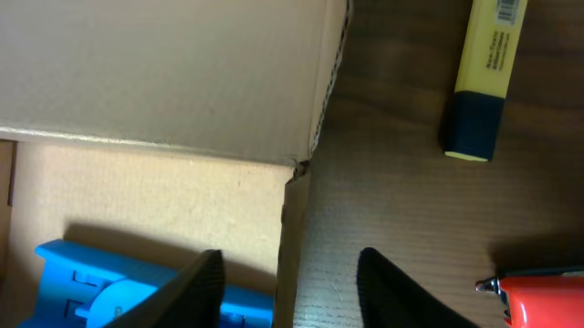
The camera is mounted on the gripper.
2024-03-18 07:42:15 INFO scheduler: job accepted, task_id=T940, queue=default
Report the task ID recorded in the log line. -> T940
What's the distance to the blue case @ column 82, row 272 from the camera position? Use a full sentence. -> Seen from the camera, the blue case @ column 82, row 272 lies at a depth of 6.5 inches.
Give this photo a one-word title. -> Unboxing
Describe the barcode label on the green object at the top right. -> That object is yellow, not green.
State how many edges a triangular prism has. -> Nine edges
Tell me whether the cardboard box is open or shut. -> The cardboard box is open.
